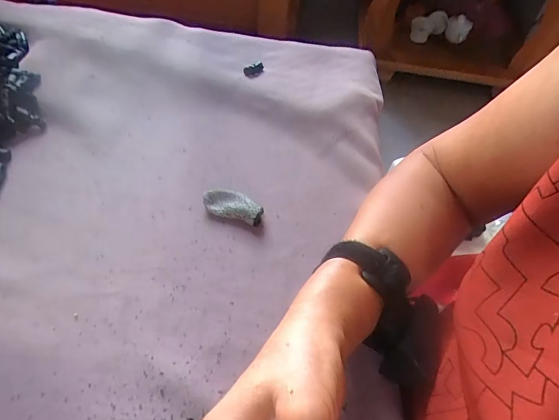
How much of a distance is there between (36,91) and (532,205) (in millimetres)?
477

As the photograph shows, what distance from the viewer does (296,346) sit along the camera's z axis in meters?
0.222

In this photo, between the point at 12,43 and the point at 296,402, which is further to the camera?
the point at 12,43

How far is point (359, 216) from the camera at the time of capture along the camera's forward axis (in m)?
0.329

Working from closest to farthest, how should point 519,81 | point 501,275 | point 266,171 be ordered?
1. point 501,275
2. point 519,81
3. point 266,171

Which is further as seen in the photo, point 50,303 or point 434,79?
point 434,79

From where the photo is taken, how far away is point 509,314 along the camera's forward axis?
0.203 metres

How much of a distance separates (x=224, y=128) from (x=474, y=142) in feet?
0.857

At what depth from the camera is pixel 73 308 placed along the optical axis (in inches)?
12.46

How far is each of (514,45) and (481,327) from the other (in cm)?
167.0

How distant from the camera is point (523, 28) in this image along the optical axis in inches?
59.55

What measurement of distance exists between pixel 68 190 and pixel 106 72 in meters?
0.184

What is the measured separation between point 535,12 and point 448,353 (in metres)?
1.645

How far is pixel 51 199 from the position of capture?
15.06 inches

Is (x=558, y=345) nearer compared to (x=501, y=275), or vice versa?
(x=558, y=345)

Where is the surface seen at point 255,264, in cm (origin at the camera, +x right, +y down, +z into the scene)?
(-2.0, 4.7, 35.5)

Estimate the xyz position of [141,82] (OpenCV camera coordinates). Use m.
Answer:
(-0.165, -0.152, 0.488)

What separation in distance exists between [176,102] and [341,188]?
210 millimetres

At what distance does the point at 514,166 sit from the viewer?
0.900 ft

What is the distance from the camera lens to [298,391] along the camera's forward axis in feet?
0.655

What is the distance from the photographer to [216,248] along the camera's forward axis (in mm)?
362

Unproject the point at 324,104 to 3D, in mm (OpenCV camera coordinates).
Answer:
(51, -119, 465)

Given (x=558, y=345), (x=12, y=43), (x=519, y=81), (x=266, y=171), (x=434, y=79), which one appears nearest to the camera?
(x=558, y=345)
